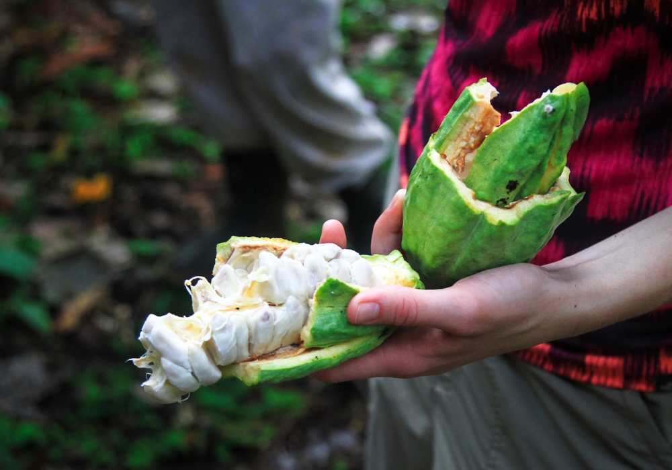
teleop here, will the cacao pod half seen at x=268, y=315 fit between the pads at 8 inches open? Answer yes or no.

yes

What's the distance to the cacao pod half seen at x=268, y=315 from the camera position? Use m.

0.487 meters.

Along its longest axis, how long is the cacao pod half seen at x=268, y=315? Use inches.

It's 6.7 inches long.

